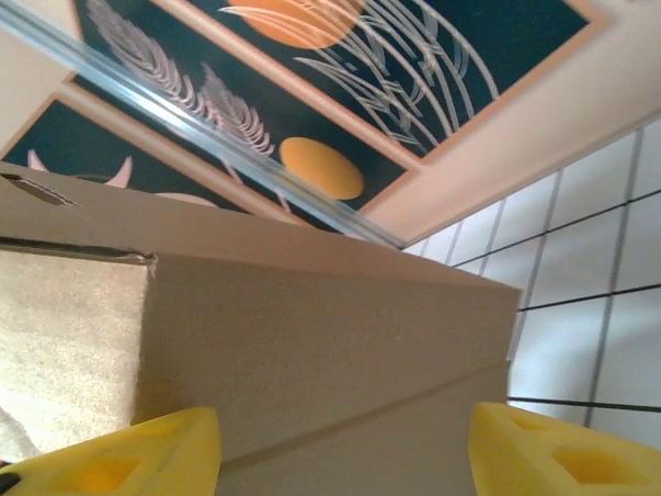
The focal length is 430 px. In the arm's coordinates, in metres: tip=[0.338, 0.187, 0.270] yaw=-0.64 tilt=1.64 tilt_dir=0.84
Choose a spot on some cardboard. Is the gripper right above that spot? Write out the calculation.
Cardboard: pixel (318, 443)
Going straight down, the gripper lands at: (343, 427)
Gap right in the image ≈ -0.029 m
Gap up in the image ≈ 0.029 m, ignoring height (the point only appears below the landing spot because of the viewpoint)
Image right, in the arm's axes = (cos(yaw), sin(yaw)) = (cos(-0.64), sin(-0.64)) = (0.802, -0.597)
Image up, in the arm's axes = (-sin(yaw), cos(yaw)) = (0.597, 0.802)
Move = gap right × image right + gap up × image up = -0.029 × (0.802, -0.597) + 0.029 × (0.597, 0.802) = (-0.006, 0.041) m
New position = tip + move = (0.338, 0.187) + (-0.006, 0.041) = (0.332, 0.228) m
Distance to move = √((-0.006)² + 0.041²) = 0.041 m
Lined up (within 0.02 m)? 0.041 ≥ 0.02, so no
